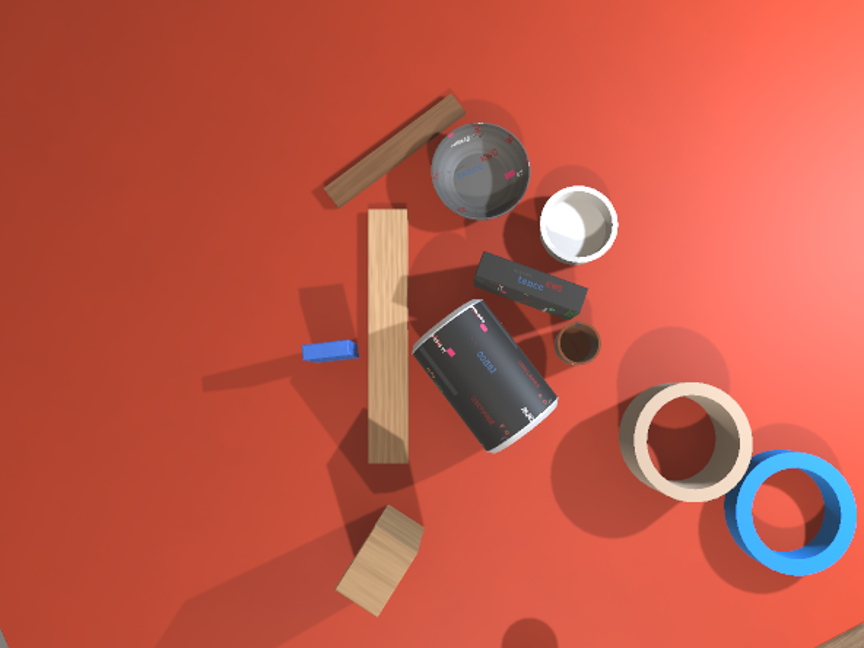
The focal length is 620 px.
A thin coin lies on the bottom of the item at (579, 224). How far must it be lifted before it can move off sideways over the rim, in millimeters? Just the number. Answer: 18
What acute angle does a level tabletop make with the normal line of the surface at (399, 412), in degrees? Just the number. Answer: 89
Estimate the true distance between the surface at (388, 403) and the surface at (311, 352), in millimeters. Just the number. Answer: 84
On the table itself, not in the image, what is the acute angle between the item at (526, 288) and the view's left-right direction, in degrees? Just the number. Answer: 20
